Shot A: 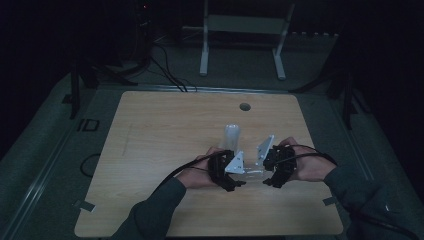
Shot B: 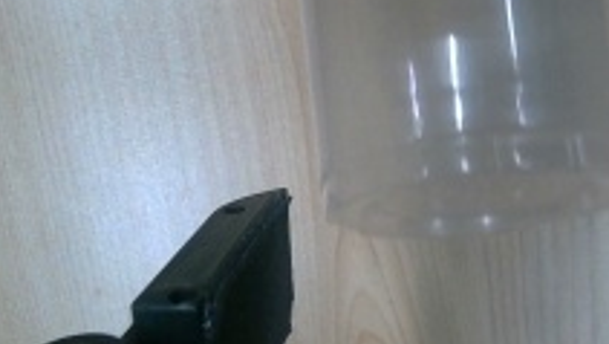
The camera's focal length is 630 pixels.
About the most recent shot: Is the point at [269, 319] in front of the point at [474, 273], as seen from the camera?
yes
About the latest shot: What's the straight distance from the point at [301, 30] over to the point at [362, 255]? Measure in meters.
0.079
